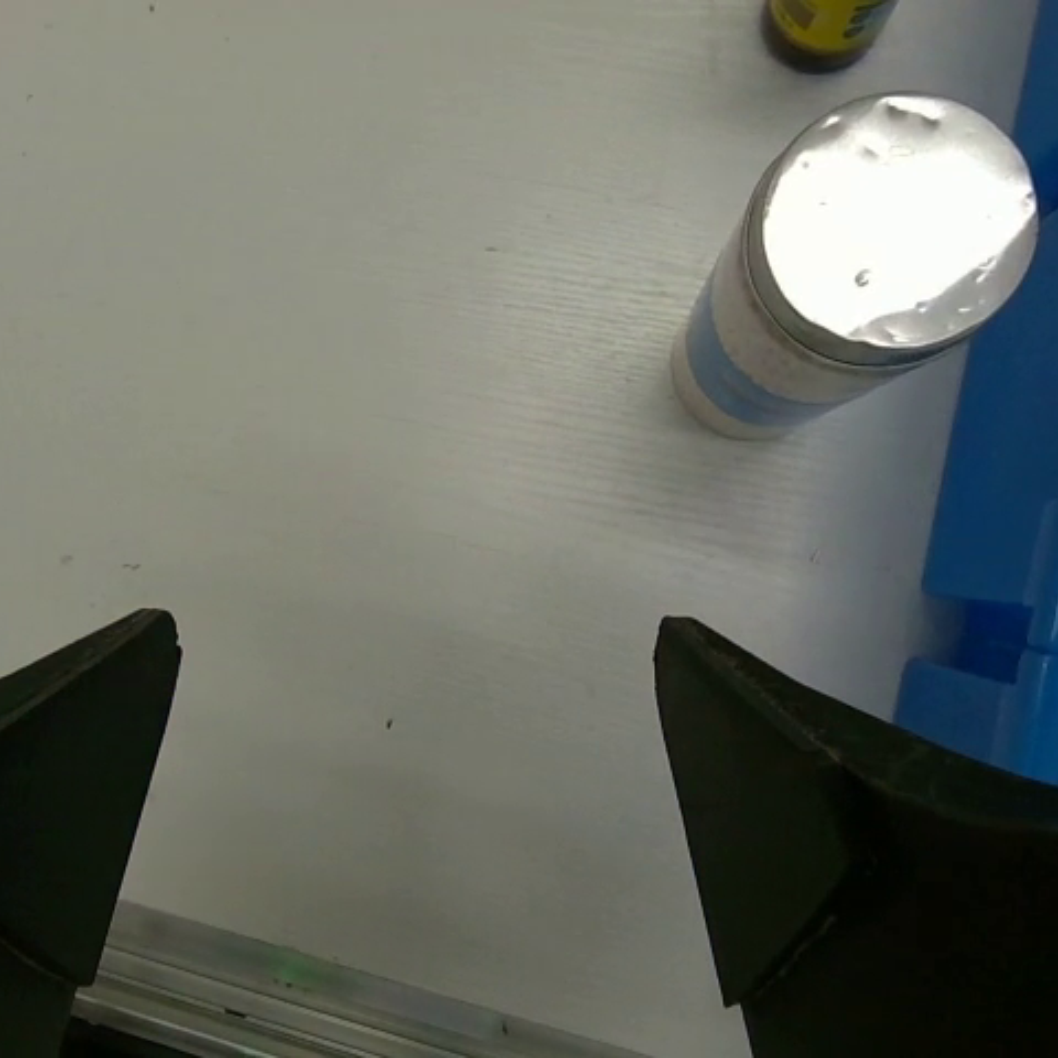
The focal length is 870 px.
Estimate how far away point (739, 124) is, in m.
0.331
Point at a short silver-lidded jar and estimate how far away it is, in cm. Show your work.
Pixel: (882, 241)
Edge pixels: (787, 149), (900, 374)
Size in the image = √((900 − 787)² + (374 − 149)²) = 252 px
Physical size ≈ 5.5 cm
Depth = focal length × physical size ÷ size in the image = 870 × 5.5 ÷ 252 = 19.0 cm
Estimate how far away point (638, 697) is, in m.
0.333
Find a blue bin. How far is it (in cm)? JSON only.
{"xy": [1048, 527], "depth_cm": 22.0}
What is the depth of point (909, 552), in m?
0.321
